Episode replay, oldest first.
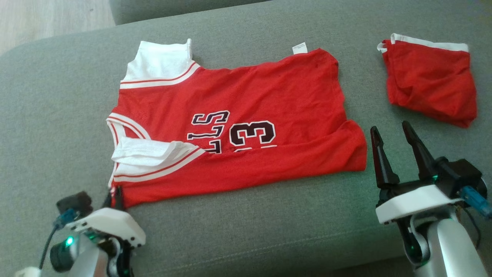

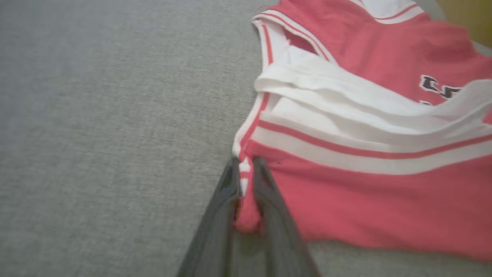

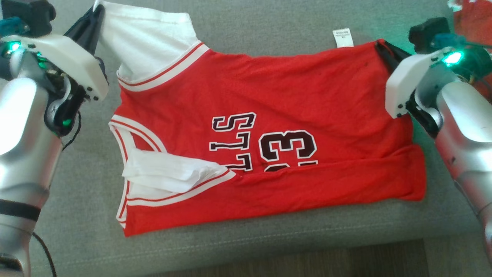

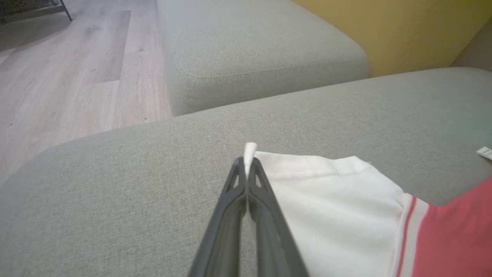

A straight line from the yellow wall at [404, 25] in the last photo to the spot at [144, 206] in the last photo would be 69.0 centimeters long.
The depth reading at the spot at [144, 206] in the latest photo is 18.2 centimeters.
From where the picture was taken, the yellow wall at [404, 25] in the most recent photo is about 46.6 centimeters away.
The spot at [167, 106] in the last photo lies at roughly 77.6 centimeters from the camera.
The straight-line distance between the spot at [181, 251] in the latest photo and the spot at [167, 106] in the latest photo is 71.4 centimeters.
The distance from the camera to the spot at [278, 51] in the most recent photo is 45.9 centimeters.
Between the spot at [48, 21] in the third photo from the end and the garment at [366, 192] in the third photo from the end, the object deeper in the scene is the spot at [48, 21] in the third photo from the end.
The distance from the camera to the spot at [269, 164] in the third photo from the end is 10.1 centimeters.
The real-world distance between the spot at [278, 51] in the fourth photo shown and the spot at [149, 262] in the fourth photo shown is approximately 46.8 centimeters.
